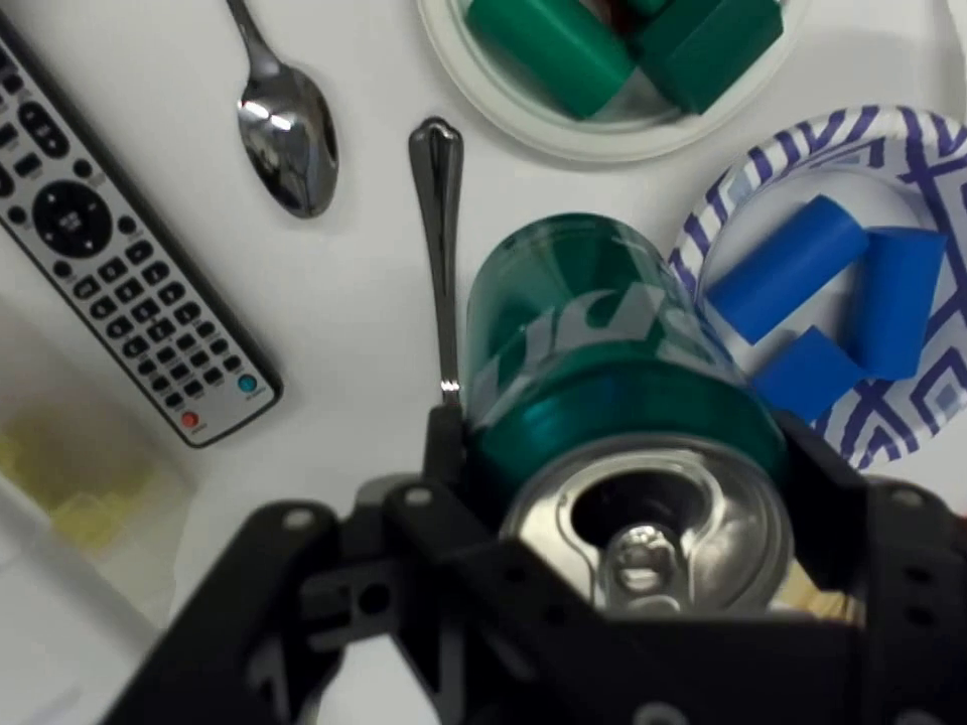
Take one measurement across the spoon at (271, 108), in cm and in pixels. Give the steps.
Real size ≈ 3.3 cm
Opposite edges: (237, 114), (325, 99)
Apparent size = √((325 − 237)² + (114 − 99)²) = 89 px
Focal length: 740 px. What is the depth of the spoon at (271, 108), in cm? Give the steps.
Distance = focal length × real size ÷ apparent size = 740 × 3.3 ÷ 89 = 27.4 cm
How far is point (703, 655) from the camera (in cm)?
8.9
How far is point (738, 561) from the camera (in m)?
0.133
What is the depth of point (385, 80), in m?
0.285
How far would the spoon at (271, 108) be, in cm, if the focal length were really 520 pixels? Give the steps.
Distance = focal length × real size ÷ apparent size = 520 × 3.3 ÷ 89 = 19.3 cm
